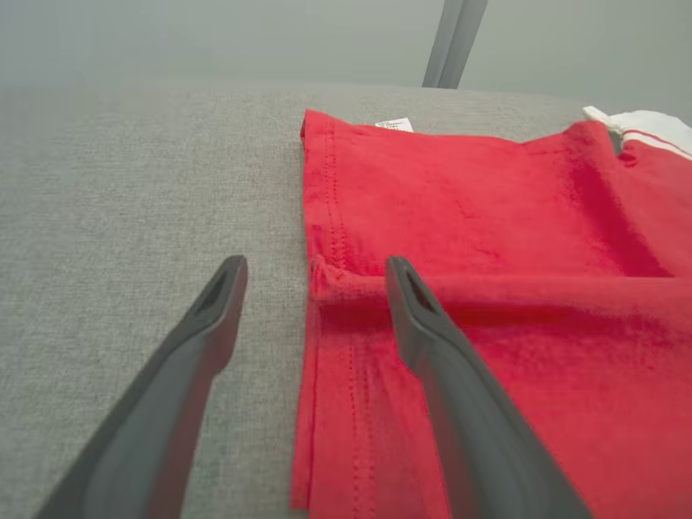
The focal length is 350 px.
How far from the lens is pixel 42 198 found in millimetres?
172

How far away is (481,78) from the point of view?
670 millimetres

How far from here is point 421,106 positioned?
0.998 feet

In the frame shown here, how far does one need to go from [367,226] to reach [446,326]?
0.09m

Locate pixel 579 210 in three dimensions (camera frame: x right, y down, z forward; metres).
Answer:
(0.131, -0.028, 0.209)

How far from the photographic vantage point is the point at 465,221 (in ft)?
0.61

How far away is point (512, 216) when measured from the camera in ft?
0.64

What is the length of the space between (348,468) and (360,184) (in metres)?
0.13

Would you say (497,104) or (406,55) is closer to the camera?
(497,104)

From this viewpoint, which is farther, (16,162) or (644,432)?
(16,162)

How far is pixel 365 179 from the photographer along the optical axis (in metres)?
0.18

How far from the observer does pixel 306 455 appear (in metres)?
0.11

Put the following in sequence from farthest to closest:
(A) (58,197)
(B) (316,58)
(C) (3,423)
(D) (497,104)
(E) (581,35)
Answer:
(E) (581,35) → (B) (316,58) → (D) (497,104) → (A) (58,197) → (C) (3,423)

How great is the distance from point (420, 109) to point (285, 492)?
0.942 ft

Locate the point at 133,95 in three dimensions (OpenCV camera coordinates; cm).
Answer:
(-17.5, -13.7, 26.8)

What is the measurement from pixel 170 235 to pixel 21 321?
0.07m

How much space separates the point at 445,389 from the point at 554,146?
22.3 centimetres

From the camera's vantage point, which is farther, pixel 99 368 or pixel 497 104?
pixel 497 104

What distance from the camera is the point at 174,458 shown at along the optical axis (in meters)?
0.06

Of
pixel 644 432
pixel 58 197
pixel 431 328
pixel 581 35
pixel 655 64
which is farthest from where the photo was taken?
pixel 655 64

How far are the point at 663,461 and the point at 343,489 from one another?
109mm

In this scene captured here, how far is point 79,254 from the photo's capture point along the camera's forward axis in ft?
0.50

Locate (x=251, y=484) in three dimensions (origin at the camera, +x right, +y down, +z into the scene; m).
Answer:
(-0.029, 0.071, 0.109)
